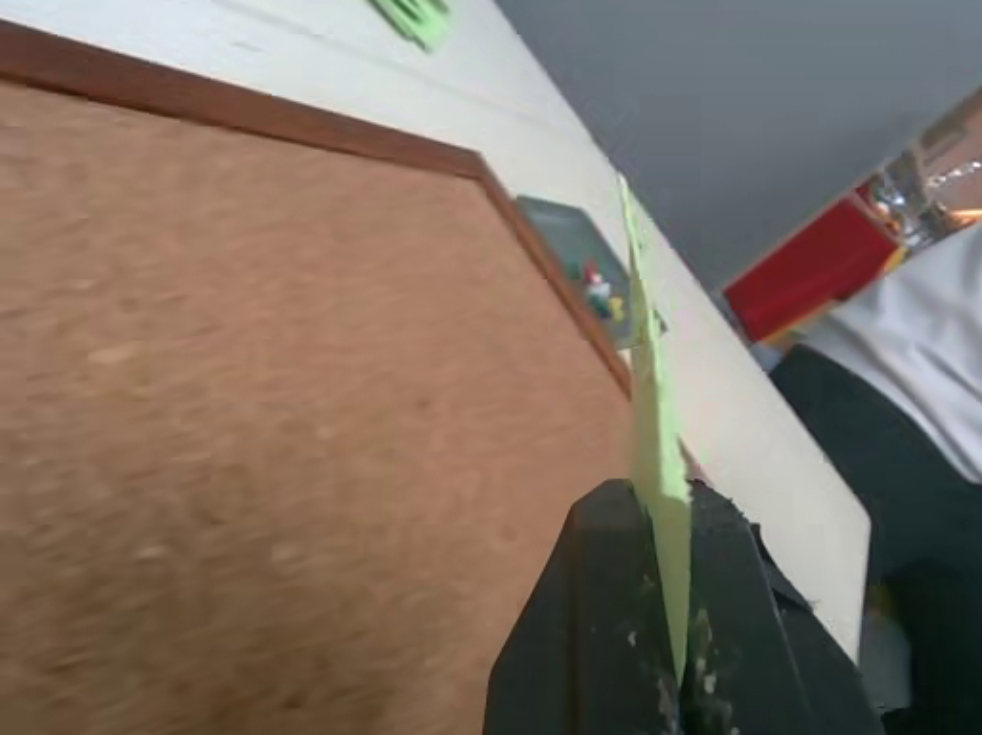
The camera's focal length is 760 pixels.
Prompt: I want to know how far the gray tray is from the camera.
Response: Estimated at 0.424m.

